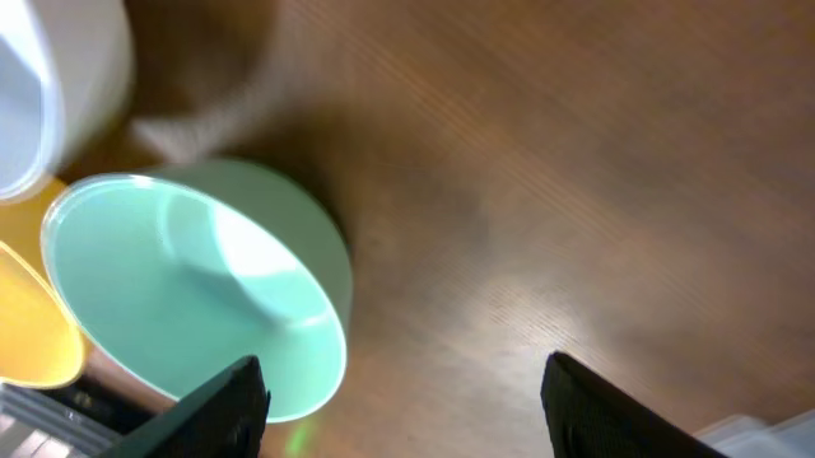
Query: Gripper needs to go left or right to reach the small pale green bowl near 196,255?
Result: I'd say left.
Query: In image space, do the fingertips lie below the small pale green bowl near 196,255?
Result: Yes.
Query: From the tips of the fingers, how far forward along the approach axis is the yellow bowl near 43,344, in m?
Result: 0.111 m or so.
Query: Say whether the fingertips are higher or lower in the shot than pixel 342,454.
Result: In the shot, the fingertips appear higher than pixel 342,454.
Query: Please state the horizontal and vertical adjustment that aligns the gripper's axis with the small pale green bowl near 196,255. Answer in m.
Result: You'd move 0.109 m left and 0.033 m down.
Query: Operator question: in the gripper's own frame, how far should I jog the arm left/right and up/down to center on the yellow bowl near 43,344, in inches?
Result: The gripper should go 8.2 in left and 3.5 in down.
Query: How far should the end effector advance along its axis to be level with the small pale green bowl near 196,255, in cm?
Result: It's 11.4 cm.
